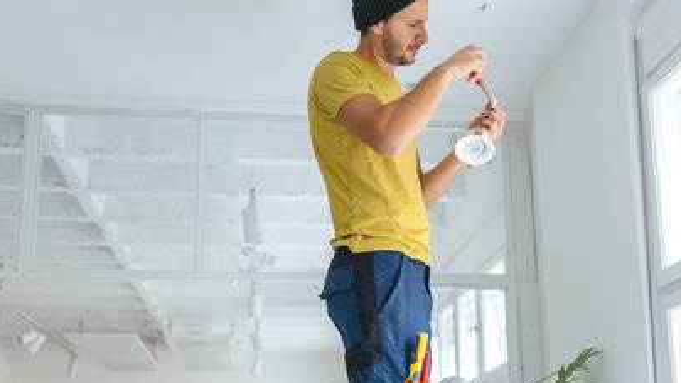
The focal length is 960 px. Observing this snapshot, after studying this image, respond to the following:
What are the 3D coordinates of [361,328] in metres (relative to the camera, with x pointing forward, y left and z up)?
(2.07, -0.05, -0.30)

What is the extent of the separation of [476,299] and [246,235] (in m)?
1.23

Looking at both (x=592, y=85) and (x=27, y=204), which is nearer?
(x=592, y=85)

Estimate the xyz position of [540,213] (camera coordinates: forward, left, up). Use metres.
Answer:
(4.22, -0.89, -0.10)

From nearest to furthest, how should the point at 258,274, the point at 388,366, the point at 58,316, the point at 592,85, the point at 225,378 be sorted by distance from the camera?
the point at 388,366 → the point at 592,85 → the point at 258,274 → the point at 58,316 → the point at 225,378

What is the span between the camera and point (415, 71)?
4091 mm

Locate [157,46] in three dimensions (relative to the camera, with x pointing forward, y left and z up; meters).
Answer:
(3.93, 0.73, 0.58)

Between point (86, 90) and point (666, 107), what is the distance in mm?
2563

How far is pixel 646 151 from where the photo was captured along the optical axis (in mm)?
3050

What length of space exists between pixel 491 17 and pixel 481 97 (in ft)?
2.59

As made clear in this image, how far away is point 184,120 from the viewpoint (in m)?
4.49

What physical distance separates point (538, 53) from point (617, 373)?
144cm

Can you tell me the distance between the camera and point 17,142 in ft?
14.6

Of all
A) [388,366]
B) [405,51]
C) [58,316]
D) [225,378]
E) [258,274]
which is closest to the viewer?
[388,366]

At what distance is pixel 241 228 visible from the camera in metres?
4.32

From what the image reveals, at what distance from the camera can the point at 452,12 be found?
3.58 m

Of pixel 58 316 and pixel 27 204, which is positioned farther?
pixel 58 316

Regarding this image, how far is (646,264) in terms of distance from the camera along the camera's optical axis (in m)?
2.99

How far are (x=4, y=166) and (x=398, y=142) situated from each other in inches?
113

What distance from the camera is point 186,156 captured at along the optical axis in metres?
4.46

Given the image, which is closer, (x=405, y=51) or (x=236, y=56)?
(x=405, y=51)

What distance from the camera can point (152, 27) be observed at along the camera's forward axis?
377cm

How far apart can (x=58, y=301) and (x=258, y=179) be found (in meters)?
5.30
